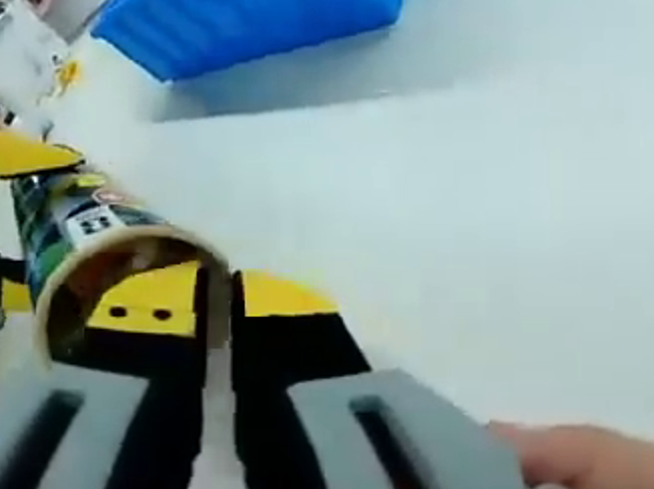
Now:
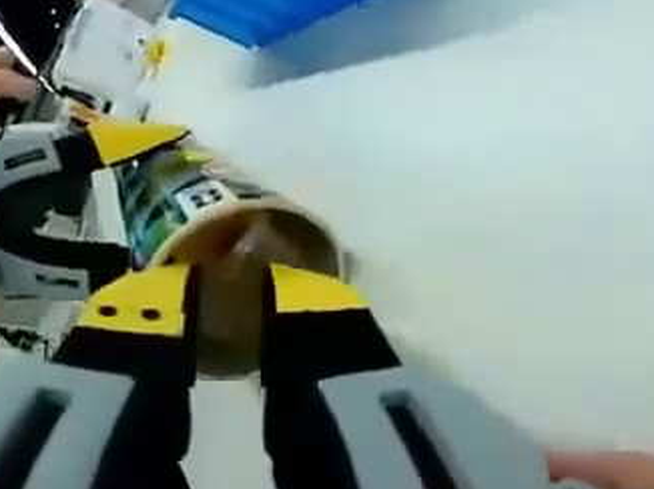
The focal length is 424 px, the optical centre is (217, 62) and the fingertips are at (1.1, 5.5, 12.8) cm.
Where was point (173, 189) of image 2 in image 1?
[65, 214]
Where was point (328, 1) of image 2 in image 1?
[250, 46]
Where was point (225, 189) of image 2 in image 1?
[114, 216]
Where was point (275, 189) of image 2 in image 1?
[167, 218]
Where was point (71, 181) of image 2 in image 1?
out of view
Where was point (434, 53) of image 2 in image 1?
[345, 108]
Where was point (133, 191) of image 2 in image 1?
[31, 209]
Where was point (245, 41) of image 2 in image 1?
[161, 74]
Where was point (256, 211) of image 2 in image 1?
[147, 238]
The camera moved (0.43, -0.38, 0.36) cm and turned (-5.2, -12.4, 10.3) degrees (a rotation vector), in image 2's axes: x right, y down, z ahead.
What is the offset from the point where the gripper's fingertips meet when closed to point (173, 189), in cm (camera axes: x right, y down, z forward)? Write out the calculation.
Same point in image 1: (65, 214)
Lens distortion: too large to triangulate
Depth ≈ 14.9 cm
Right of the camera = (x − centre x) × depth / focal length = (173 − 217) × 14.9 / 424 = -1.5 cm
Down from the camera = (y − centre y) × depth / focal length = (189 − 62) × 14.9 / 424 = 4.5 cm
From the fingertips = (right, down, depth) − fingertips = (-1.5, 4.5, 14.9) − (1.1, 5.5, 12.8) = (-2.6, -1.0, 2.1) cm
Between the fingers? no
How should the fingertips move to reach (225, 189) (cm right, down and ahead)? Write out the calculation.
Same point in image 1: (114, 216)
Lens distortion: too large to triangulate
Depth ≈ 13.4 cm
Right of the camera ≈ 0.3 cm
Down from the camera ≈ 4.2 cm
From the fingertips = (right, down, depth) − fingertips = (0.3, 4.2, 13.4) − (1.1, 5.5, 12.8) = (-0.8, -1.3, 0.6) cm
Between the fingers? maybe
